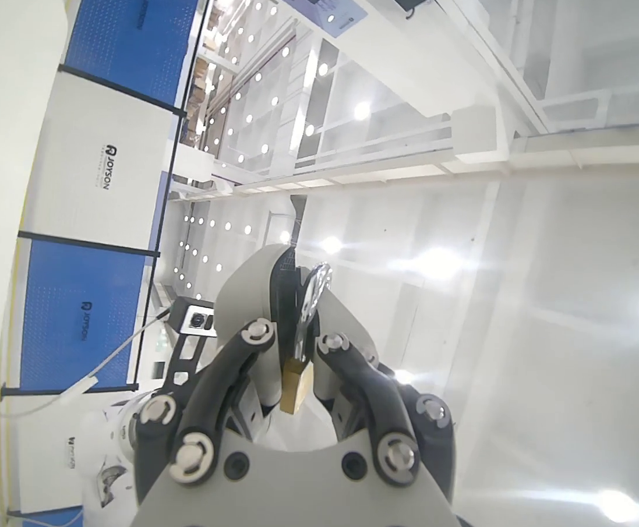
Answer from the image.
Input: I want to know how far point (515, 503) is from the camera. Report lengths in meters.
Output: 4.10 m
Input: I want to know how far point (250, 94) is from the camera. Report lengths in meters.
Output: 10.27 m
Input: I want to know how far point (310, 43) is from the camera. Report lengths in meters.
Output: 8.87 m
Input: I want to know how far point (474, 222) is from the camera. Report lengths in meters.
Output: 5.40 m
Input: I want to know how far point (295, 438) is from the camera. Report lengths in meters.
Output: 8.36 m
